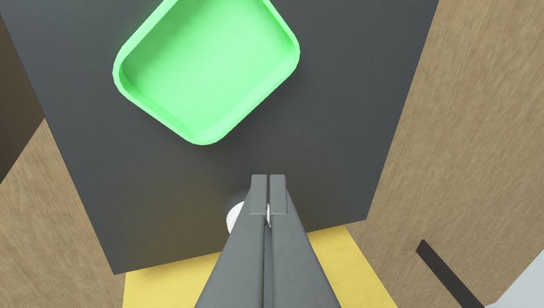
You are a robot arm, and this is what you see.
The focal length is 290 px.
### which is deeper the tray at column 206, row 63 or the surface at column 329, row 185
The surface at column 329, row 185.

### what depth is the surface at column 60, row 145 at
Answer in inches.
Somewhere near 15.2 inches.

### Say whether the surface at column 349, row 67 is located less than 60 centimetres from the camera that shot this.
yes

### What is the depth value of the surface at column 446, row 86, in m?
I'd estimate 1.812 metres.

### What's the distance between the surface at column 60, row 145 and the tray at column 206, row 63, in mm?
I get 220 millimetres.

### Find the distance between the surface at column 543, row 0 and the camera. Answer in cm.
166.5 centimetres, roughly.

